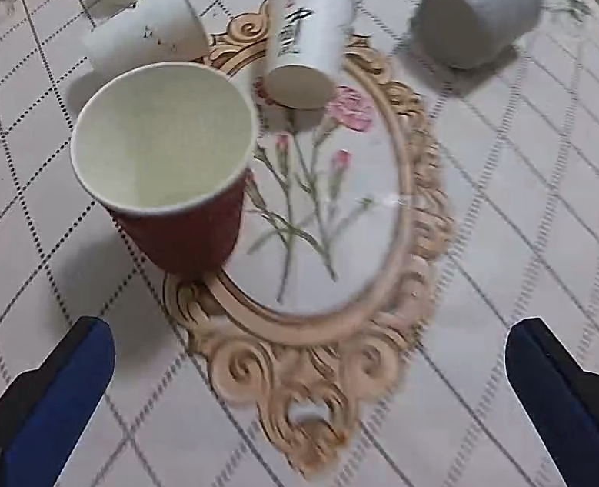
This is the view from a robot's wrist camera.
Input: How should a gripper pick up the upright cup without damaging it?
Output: Grip its sides gently, without squeezing
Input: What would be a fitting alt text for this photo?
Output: An upright red paper cup and several white cups lying on a floral patterned tablecloth, seen between two gripper fingers.
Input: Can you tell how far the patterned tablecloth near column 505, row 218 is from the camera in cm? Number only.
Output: 32.1
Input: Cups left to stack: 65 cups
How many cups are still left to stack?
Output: There are 65 cups left to stack.
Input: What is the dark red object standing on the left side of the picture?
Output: A paper cup
